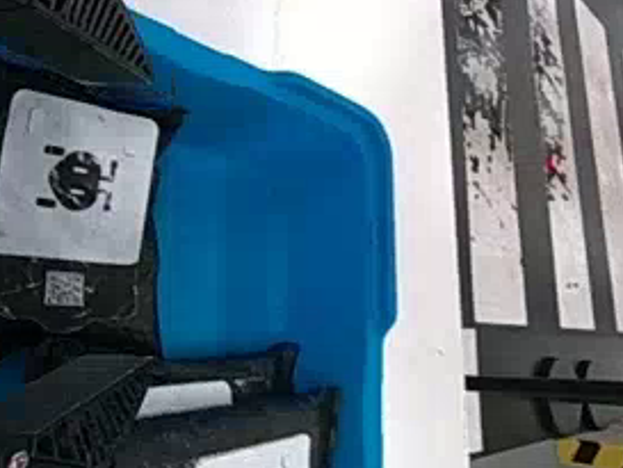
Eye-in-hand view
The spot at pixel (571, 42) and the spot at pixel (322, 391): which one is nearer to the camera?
The spot at pixel (322, 391)
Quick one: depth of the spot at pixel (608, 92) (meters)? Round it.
3.3 m
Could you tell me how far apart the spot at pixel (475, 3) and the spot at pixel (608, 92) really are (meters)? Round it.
1.7 m
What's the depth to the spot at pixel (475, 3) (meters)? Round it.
2.2 m
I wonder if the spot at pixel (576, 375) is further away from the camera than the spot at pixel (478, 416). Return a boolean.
True
